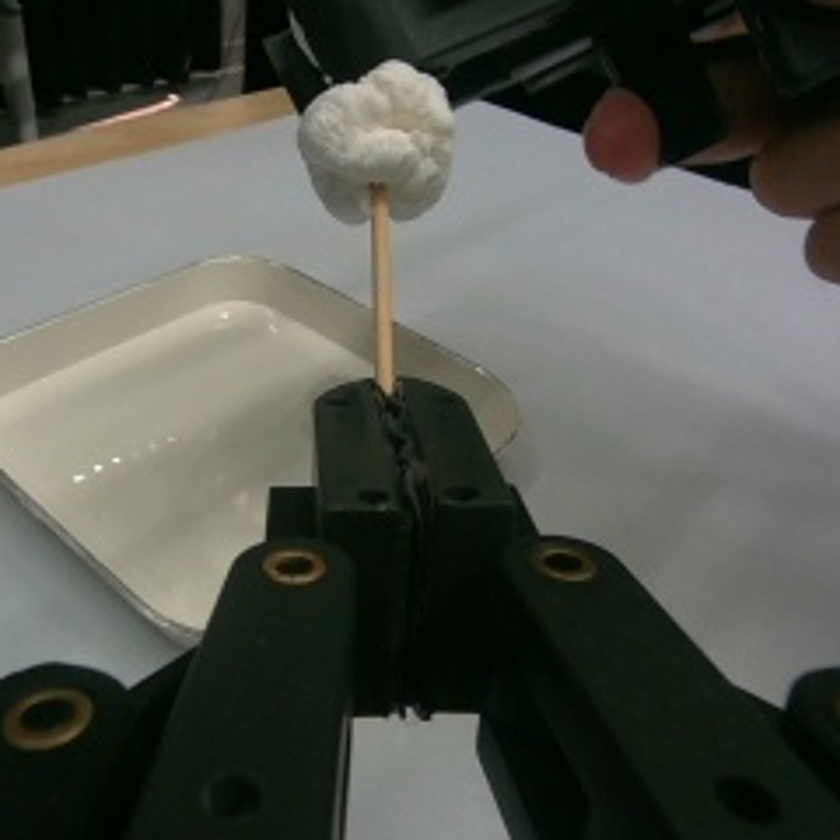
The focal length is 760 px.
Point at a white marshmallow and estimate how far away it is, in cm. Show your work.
Location: (376, 141)
Opposite edges: (314, 181), (453, 116)
Apparent size = sqrt((453 - 314)^2 + (181 - 116)^2) = 153 px
True size ≈ 2.0 cm
Depth = focal length * true size / apparent size = 760 * 2.0 / 153 = 9.9 cm
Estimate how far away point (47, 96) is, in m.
2.15
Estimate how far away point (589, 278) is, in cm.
37.5
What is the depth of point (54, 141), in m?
0.50
